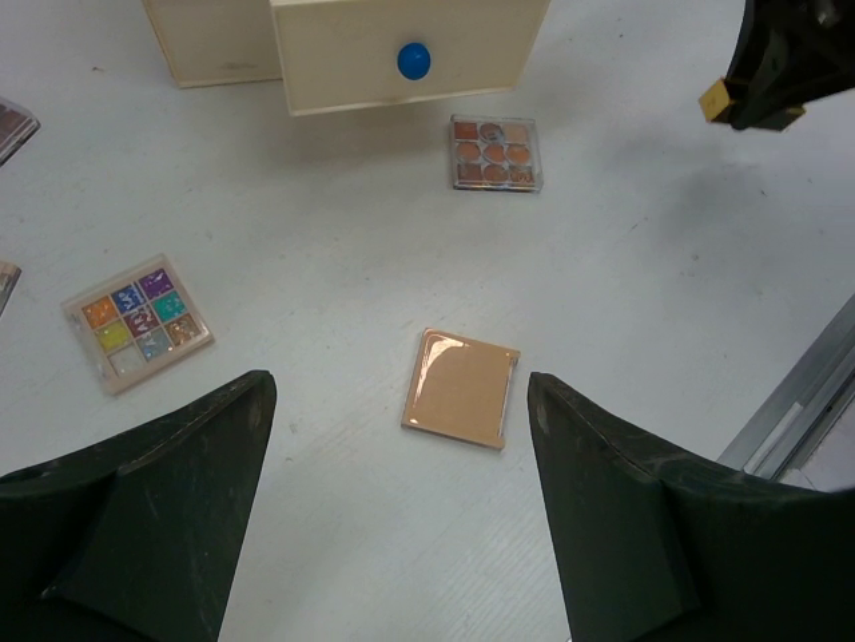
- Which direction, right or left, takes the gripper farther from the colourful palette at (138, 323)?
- right
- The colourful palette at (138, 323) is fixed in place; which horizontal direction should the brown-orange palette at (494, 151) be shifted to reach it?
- left
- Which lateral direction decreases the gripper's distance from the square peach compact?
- right
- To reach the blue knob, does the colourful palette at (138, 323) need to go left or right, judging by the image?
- right
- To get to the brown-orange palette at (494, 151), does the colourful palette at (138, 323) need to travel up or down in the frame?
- up
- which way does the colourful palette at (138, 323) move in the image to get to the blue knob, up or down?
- up
